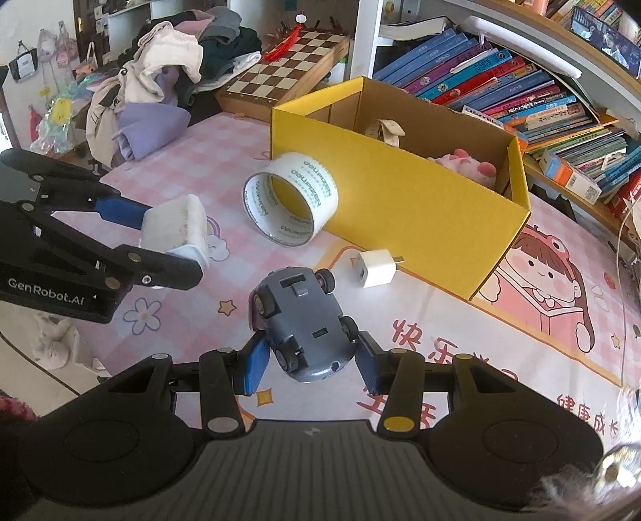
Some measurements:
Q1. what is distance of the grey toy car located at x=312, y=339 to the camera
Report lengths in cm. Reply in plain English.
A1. Looking through the camera, the grey toy car located at x=312, y=339 is about 12.8 centimetres away.

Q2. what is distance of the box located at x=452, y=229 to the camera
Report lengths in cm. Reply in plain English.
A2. Looking through the camera, the box located at x=452, y=229 is about 22.6 centimetres away.

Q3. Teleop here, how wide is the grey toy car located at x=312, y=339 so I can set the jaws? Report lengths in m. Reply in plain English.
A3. The span of the grey toy car located at x=312, y=339 from edge to edge is 0.036 metres.

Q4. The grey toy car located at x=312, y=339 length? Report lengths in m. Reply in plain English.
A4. At its longest, the grey toy car located at x=312, y=339 measures roughly 0.053 metres.

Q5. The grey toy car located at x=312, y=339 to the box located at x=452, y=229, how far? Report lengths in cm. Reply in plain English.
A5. The real-world distance between the grey toy car located at x=312, y=339 and the box located at x=452, y=229 is approximately 16.5 centimetres.

